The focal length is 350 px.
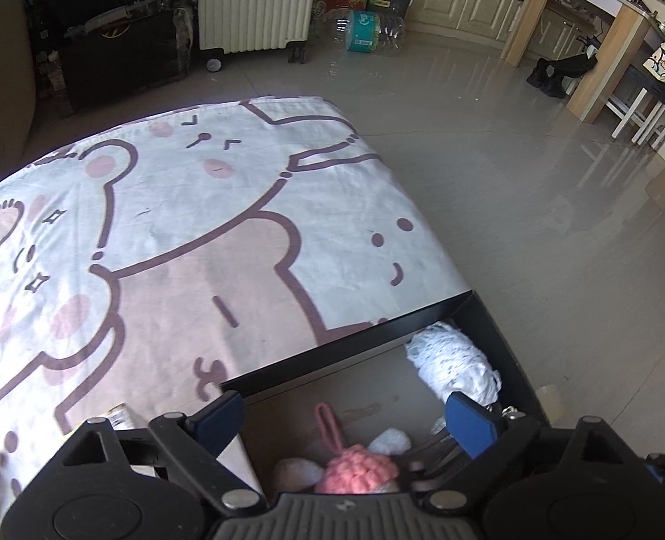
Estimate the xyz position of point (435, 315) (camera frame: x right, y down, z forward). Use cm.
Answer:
(8.0, 3.5, 26.3)

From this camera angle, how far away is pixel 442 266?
364 mm

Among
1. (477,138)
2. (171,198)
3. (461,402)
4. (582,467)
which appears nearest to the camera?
(582,467)

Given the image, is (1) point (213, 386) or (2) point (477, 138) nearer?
(1) point (213, 386)

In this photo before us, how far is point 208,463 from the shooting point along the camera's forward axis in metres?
0.069

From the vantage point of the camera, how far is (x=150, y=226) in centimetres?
33.6

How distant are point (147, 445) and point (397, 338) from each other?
217 mm

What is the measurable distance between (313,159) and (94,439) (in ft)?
1.318

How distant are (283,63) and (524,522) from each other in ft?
4.040

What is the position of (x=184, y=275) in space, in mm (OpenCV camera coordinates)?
(-138, 2, 307)

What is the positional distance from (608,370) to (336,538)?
28.63 inches

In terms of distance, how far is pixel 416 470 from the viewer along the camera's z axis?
0.199 meters

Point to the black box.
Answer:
[495,319]

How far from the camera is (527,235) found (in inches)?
26.87

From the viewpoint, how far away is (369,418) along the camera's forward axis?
0.254 meters

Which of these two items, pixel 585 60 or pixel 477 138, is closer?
pixel 477 138

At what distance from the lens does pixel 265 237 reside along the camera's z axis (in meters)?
0.344

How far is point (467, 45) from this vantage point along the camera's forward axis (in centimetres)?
158.3
